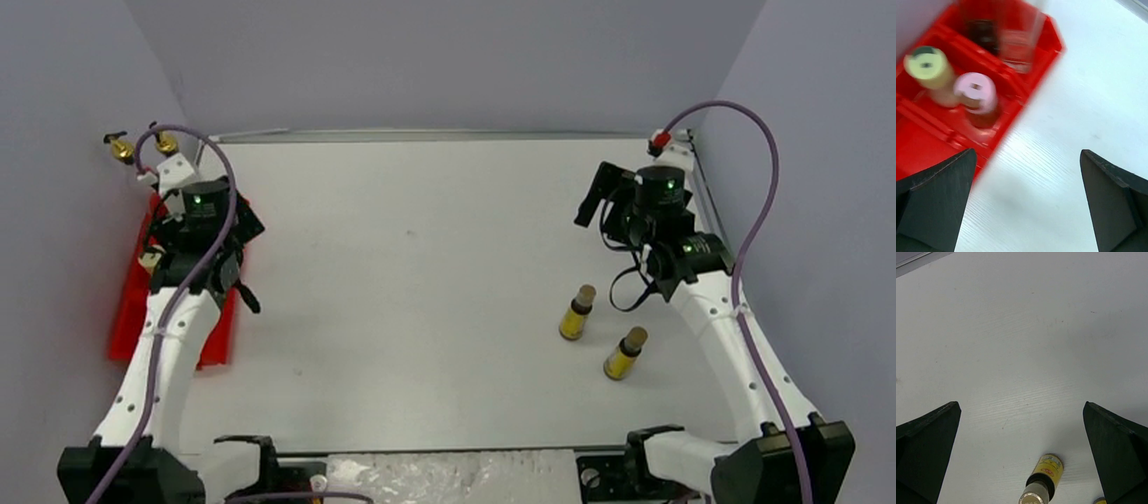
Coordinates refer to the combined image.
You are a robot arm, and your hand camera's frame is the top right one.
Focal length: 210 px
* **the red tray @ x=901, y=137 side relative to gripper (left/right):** left
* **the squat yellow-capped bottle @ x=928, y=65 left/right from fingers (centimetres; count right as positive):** -12.9
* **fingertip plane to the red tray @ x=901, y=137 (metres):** 0.119
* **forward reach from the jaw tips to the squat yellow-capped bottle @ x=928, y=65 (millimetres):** 141
